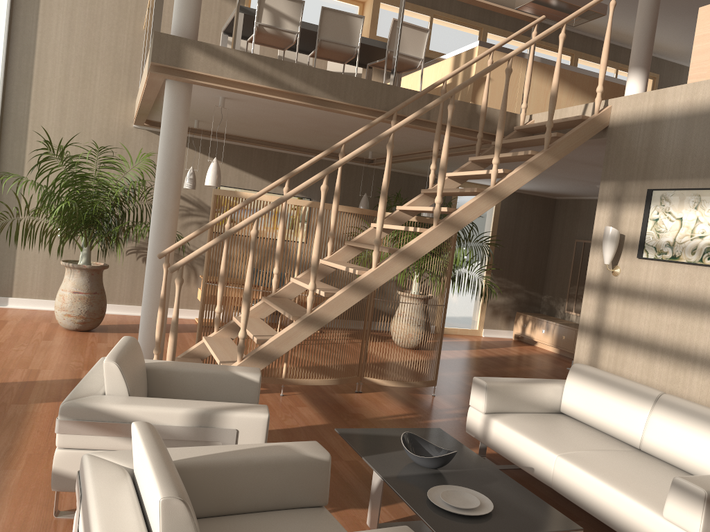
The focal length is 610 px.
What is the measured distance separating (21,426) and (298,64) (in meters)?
3.23

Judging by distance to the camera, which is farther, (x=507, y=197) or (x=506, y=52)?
(x=507, y=197)

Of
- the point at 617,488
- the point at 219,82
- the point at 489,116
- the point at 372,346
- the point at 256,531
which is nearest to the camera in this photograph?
the point at 256,531

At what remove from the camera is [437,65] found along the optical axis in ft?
24.3

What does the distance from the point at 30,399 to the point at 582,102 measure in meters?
6.36

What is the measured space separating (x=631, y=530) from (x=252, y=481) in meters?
1.81

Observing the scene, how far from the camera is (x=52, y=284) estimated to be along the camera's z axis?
754 cm

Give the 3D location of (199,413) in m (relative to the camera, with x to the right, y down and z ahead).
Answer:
(-0.69, 0.65, 2.72)

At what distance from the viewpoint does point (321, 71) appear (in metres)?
4.94

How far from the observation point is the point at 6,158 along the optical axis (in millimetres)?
7224

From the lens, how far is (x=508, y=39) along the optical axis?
17.7 ft

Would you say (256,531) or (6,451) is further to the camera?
(6,451)

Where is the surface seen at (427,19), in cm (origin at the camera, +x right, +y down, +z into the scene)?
(106, -359, 896)

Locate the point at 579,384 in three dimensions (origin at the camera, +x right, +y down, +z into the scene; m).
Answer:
(1.50, 0.79, 4.10)

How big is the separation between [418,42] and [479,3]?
0.78 meters

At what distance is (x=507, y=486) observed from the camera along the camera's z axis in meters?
3.02

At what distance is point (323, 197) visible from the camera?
13.0ft

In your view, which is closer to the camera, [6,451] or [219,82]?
[6,451]

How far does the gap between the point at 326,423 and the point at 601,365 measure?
6.85ft

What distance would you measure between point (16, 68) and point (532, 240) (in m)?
7.68

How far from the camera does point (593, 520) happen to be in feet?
11.4

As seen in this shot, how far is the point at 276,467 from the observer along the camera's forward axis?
2.29 m

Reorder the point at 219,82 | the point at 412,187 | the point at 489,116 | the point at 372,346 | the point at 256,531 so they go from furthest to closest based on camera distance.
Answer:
the point at 412,187
the point at 372,346
the point at 489,116
the point at 219,82
the point at 256,531
